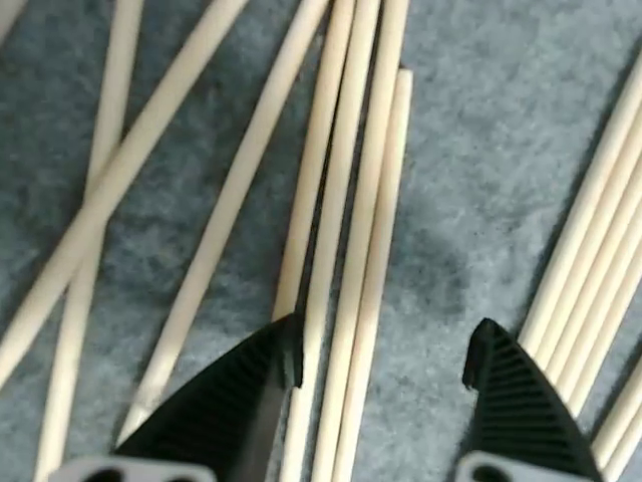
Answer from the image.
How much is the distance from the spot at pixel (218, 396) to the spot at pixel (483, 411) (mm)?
53
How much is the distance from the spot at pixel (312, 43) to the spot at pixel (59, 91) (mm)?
60
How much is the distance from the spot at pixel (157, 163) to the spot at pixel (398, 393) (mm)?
89
